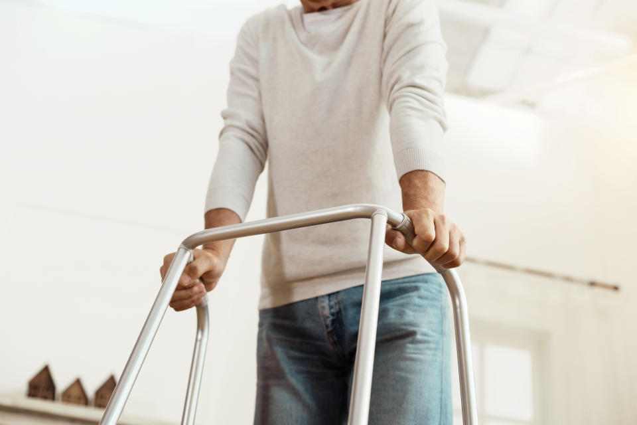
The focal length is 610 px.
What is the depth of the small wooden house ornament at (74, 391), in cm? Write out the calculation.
Opposite edges: (60, 397), (88, 397)
Actual size ≈ 10.2 cm
Size in the image = 88 - 60 = 28 px
Distance from the camera = focal length · actual size / size in the image = 610 · 10.2 / 28 = 222.2 cm
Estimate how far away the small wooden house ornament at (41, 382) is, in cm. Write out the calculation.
Opposite edges: (45, 364), (45, 400)
Actual size ≈ 13.0 cm
Size in the image = 400 - 364 = 36 px
Distance from the camera = focal length · actual size / size in the image = 610 · 13.0 / 36 = 220.3 cm
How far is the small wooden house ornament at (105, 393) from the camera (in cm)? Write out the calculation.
Opposite edges: (112, 374), (97, 407)
Actual size ≈ 13.1 cm
Size in the image = √((112 - 97)² + (407 - 374)²) = 36 px
Distance from the camera = focal length · actual size / size in the image = 610 · 13.1 / 36 = 222.0 cm
